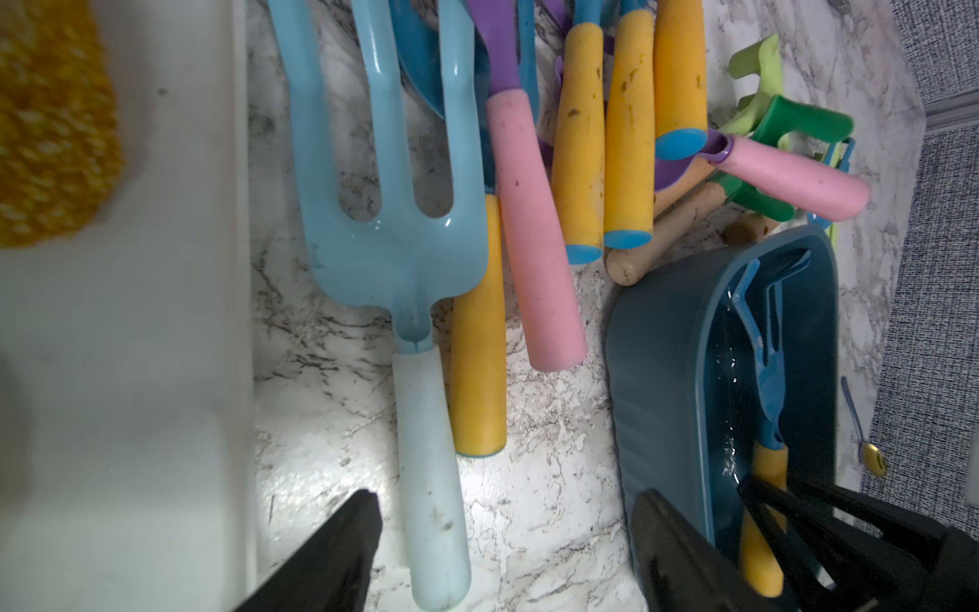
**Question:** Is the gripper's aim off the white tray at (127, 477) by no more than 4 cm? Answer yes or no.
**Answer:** No.

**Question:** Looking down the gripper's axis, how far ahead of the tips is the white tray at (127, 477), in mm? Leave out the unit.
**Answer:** 7

